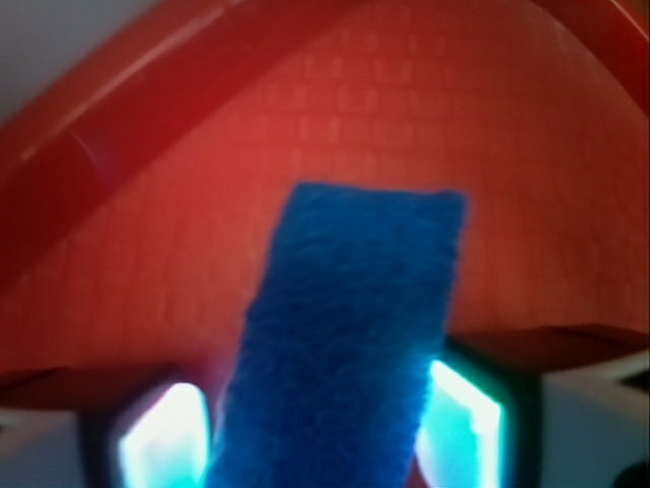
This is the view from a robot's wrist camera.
how about pixel (441, 34), is it farther than 150 mm from the camera
Yes or no? No.
the depth at pixel (370, 38) (millimetres)? Maybe 85 mm.
Quick one: depth of pixel (472, 20) (millimetres)? About 87 mm from the camera.
What's the camera depth reading for pixel (369, 108) (millimetres)? Pixel (369, 108) sits about 82 mm away.
How far into the scene is pixel (464, 94), counting from the camera (millimetres)? Depth: 84 mm.
Quick one: depth of pixel (170, 248) (millimetres)? Somewhere near 75 mm.
How far does pixel (553, 86) lie from the point of view of this shot (millimetres)? I'd say 86 mm.
